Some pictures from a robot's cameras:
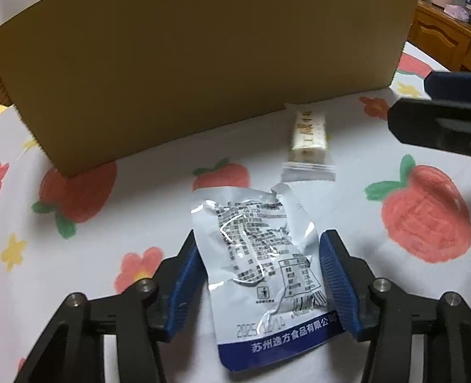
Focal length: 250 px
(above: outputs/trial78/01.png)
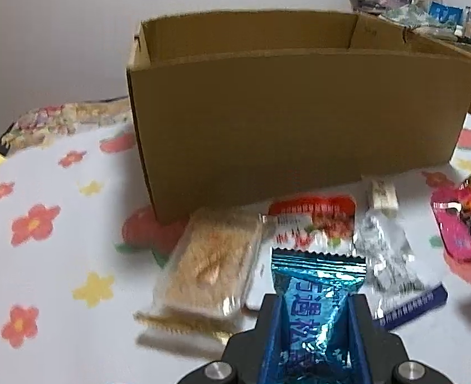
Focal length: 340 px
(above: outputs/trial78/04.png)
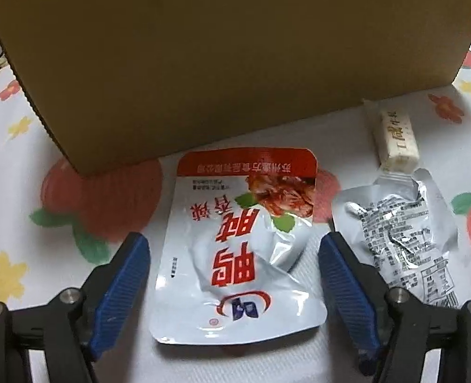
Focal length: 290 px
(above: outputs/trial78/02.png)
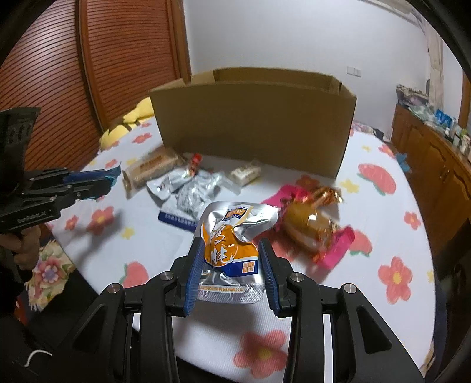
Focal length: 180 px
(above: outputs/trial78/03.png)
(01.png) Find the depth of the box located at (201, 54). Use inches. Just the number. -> 5.0
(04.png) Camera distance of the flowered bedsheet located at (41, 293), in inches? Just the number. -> 8.4
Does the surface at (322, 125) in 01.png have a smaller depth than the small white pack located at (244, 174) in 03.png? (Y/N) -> Y
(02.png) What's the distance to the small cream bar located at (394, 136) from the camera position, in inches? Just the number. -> 5.6
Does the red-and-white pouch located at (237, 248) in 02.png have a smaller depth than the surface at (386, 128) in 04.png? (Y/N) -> Y
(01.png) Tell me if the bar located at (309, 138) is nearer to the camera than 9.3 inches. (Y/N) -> Y
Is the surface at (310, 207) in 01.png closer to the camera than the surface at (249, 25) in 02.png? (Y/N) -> N
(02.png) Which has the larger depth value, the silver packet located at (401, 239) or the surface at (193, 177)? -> surface at (193, 177)
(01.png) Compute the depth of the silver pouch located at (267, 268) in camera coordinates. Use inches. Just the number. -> 3.9
